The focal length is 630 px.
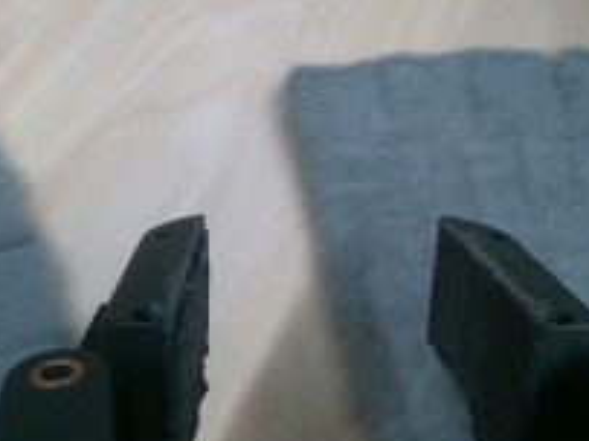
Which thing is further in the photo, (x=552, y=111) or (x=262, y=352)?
(x=552, y=111)

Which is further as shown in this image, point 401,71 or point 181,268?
point 401,71

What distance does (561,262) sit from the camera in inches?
5.81

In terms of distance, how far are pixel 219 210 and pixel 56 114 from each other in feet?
0.167

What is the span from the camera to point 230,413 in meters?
0.130

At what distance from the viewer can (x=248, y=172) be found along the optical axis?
0.507ft

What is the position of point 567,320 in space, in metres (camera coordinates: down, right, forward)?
(0.012, 0.031, 0.074)

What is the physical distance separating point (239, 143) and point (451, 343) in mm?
82

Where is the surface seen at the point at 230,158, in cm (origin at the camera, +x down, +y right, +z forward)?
(-1.5, -1.6, 15.6)

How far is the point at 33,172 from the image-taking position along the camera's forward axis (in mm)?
152

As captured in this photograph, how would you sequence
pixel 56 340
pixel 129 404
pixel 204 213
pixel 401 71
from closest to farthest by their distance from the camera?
pixel 129 404 < pixel 56 340 < pixel 204 213 < pixel 401 71

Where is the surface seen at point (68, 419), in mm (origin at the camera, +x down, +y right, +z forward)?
(20, -22, 61)

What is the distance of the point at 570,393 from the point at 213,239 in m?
0.090

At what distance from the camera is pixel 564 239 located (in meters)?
0.150

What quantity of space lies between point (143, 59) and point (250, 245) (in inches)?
2.44

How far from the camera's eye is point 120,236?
14.6cm

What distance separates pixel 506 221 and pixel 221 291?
69mm

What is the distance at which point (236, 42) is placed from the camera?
6.79 inches

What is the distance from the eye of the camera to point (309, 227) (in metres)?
0.149

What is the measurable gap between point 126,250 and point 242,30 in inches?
2.79

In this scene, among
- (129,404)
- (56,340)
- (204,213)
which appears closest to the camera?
(129,404)

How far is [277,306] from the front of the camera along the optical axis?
0.461 feet
